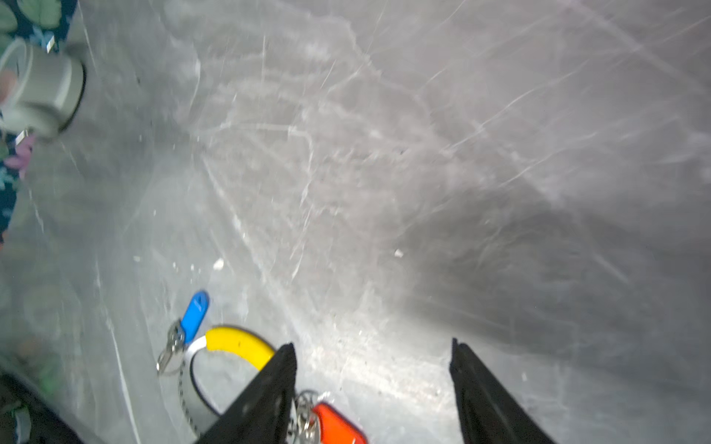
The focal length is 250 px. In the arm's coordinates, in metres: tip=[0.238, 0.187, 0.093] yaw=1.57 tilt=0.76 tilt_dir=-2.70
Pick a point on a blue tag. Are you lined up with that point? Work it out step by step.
Blue tag: at (193, 316)
Going straight down, the gripper lands at: (415, 317)
Error right in the picture ≈ -0.211 m
Error up in the picture ≈ -0.012 m
Picture right, in the arm's axes = (cos(yaw), sin(yaw)) = (cos(1.57), sin(1.57)) = (0.001, 1.000)
Picture up, in the arm's axes = (-sin(yaw), cos(yaw)) = (-1.000, 0.001)
Move = error right * picture right + error up * picture up = -0.211 * (0.001, 1.000) + (-0.012) * (-1.000, 0.001) = (0.012, -0.211) m
Goal = tip + move = (0.238, 0.187) + (0.012, -0.211) = (0.250, -0.024) m
Length of the move = sqrt(0.012^2 + (-0.211)^2) = 0.211 m
Lined up (within 0.02 m)? 0.211 >= 0.02, so no
